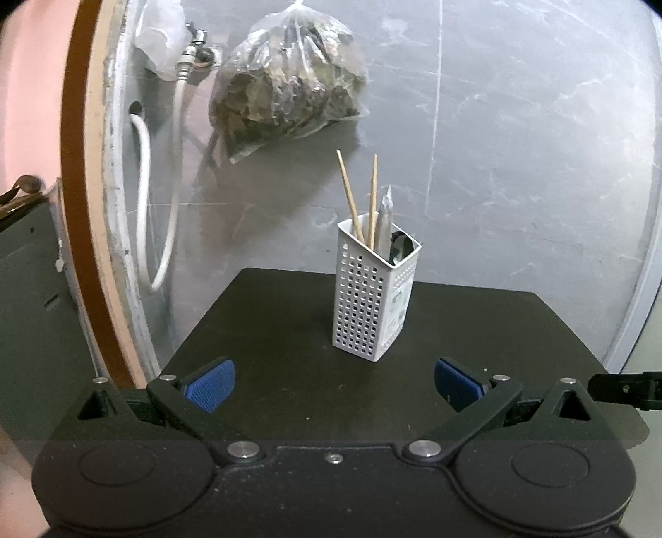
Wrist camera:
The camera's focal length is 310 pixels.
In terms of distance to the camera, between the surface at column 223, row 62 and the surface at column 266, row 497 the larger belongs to the surface at column 223, row 62.
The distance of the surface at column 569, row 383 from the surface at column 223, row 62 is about 0.52 meters.
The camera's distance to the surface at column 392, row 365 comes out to 0.40 meters.
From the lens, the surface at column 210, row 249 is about 0.66 meters away.
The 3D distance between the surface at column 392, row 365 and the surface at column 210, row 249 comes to 0.48 meters.
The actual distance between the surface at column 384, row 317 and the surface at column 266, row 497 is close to 0.34 meters.
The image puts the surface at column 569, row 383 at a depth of 0.08 meters.
